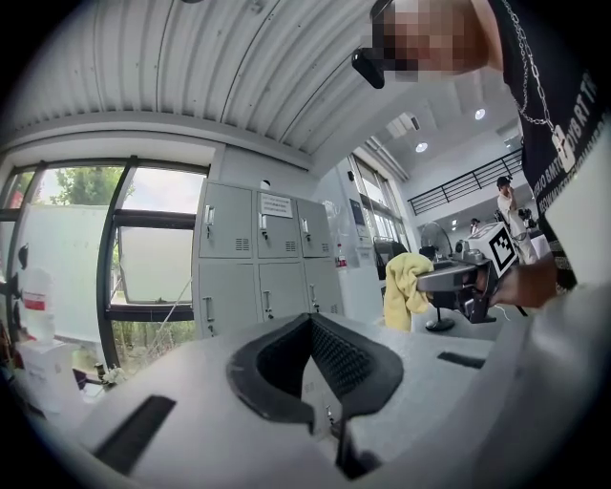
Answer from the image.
is the spot at (410, 293) further away than 100 mm from cam
Options: No | Yes
=> Yes
Give me the depth of the spot at (266, 171).
Options: 1512 mm | 869 mm
=> 1512 mm
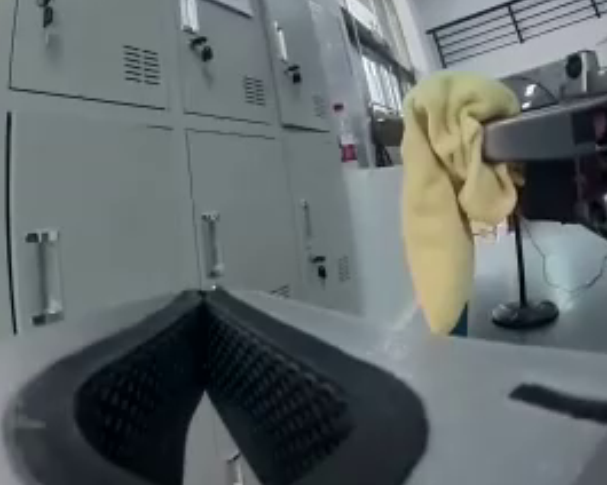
is the spot at (198, 179) further away than 1000 mm from cam
Options: No | Yes
=> No
Give me the depth of the spot at (489, 60).
Options: 11359 mm | 2679 mm | 5516 mm
=> 5516 mm
